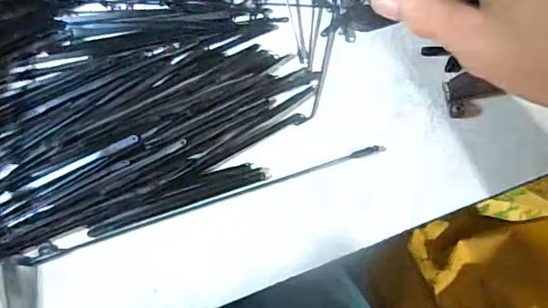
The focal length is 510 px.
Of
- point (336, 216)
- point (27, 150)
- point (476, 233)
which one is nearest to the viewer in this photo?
point (27, 150)

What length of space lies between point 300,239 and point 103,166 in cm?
11.5

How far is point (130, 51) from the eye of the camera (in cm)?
27.3

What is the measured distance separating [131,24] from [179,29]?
2.6cm

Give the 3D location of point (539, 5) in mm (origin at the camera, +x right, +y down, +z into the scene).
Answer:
(93, -52, 177)

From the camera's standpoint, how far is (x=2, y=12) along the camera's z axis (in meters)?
0.262

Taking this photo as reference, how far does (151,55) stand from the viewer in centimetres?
27.4

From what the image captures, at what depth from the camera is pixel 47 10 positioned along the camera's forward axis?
0.872 feet

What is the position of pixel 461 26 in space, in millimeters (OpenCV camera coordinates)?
(75, -51, 203)

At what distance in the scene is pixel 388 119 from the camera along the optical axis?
0.300 meters

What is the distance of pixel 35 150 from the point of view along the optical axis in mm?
260

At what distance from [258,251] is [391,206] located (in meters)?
0.083

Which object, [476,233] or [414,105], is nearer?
[414,105]

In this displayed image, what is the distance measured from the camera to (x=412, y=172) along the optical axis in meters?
0.301

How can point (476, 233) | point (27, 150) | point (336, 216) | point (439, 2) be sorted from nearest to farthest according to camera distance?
point (439, 2) < point (27, 150) < point (336, 216) < point (476, 233)

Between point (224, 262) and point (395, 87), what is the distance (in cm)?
14.3

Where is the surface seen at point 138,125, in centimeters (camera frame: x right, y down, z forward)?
(-7.2, -1.5, 26.7)

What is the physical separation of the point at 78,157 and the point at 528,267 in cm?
66.6

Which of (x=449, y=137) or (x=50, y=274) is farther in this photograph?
(x=449, y=137)

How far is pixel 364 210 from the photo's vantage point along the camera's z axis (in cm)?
29.6

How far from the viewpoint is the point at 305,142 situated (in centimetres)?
29.2

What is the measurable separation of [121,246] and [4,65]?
0.111m

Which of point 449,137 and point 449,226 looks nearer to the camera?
point 449,137
